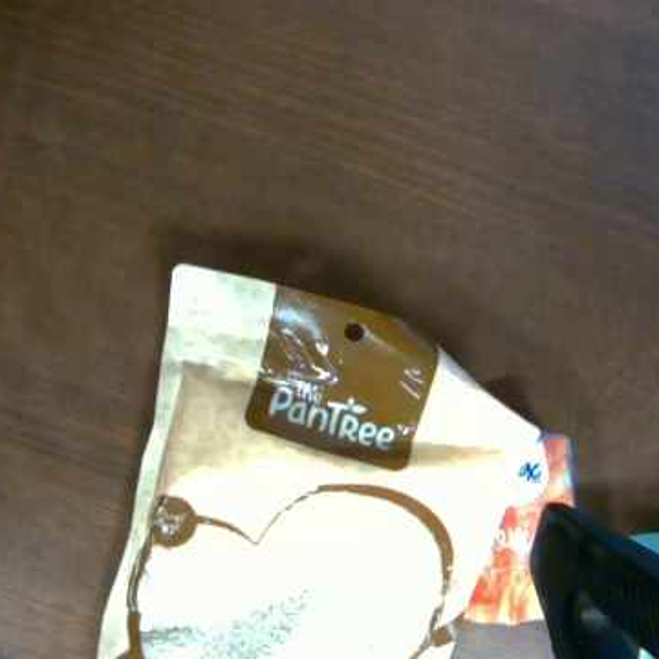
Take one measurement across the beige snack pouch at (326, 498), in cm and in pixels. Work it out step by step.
Real span ≈ 15.1 cm
Endpoints: (143, 461), (494, 532)
Apparent span = sqrt((494 - 143)^2 + (532 - 461)^2) = 358 px
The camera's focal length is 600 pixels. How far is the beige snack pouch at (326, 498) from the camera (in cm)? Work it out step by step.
Depth = focal length * real span / apparent span = 600 * 15.1 / 358 = 25.3 cm
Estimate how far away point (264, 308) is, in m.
0.249
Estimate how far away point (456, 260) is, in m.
0.271
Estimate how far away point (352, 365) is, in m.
0.242
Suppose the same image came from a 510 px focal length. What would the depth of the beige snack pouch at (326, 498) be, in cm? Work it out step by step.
Depth = focal length * real span / apparent span = 510 * 15.1 / 358 = 21.5 cm
